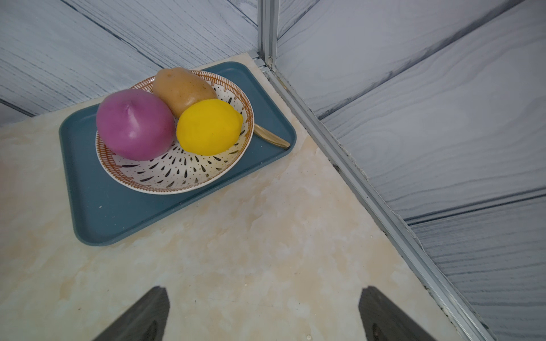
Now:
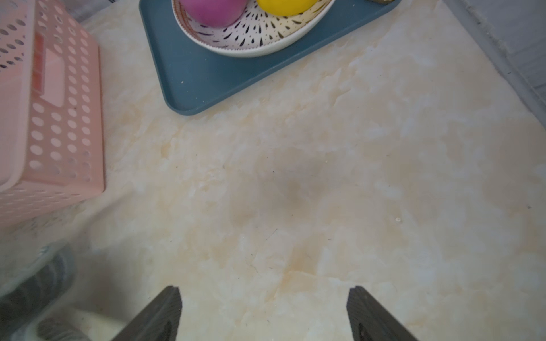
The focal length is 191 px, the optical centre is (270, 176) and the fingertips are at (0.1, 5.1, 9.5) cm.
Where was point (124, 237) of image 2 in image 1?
out of view
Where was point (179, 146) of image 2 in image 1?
[86, 282]
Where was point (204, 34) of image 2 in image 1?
[129, 166]
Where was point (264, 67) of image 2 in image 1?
[190, 195]
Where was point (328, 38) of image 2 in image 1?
[245, 172]
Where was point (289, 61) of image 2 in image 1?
[213, 190]
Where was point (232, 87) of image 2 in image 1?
[157, 213]
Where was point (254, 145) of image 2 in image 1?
[176, 273]
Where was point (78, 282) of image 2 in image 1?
out of view
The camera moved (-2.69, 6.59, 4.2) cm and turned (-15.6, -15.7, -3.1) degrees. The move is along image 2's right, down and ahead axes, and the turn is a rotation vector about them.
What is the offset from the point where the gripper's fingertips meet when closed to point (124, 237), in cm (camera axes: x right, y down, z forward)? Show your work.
In image 1: out of view, so can't triangulate
Depth by eye ≈ 22.3 cm
Right of the camera ≈ -17.1 cm
Down from the camera ≈ 6.6 cm
Offset = (right, down, depth) - fingertips = (-17.1, 6.6, 22.3) - (0.1, 5.1, 9.5) = (-17.2, 1.5, 12.8) cm
Between the fingers? no
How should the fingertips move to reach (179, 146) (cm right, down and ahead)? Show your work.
In image 1: (86, 282)
Lens distortion: small, but non-square pixels can throw off triangulation
Depth by eye ≈ 23.4 cm
Right of the camera ≈ -11.2 cm
Down from the camera ≈ -3.4 cm
Offset = (right, down, depth) - fingertips = (-11.2, -3.4, 23.4) - (0.1, 5.1, 9.5) = (-11.3, -8.5, 13.9) cm
Between the fingers? no
